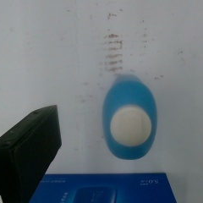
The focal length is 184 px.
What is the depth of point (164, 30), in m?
0.333
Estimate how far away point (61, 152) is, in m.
0.355
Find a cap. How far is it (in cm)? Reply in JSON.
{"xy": [131, 126], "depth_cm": 14.2}
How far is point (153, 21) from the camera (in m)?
0.331
